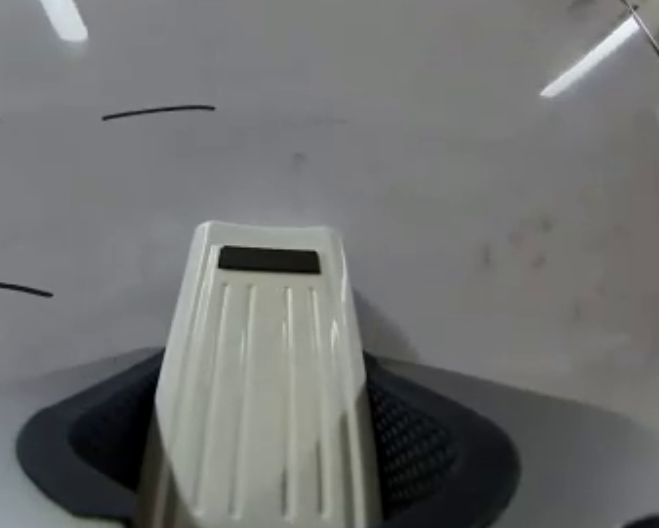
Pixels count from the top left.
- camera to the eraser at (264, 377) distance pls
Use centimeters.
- It's 8.2 cm away.
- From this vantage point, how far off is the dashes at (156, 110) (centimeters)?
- About 11.6 cm from the camera.
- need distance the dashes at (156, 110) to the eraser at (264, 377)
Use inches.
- Close to 5.2 in.
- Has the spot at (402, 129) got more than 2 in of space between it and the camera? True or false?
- True.
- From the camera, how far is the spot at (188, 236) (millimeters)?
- It's 114 mm away.
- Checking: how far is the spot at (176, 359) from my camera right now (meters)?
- 0.078 m.
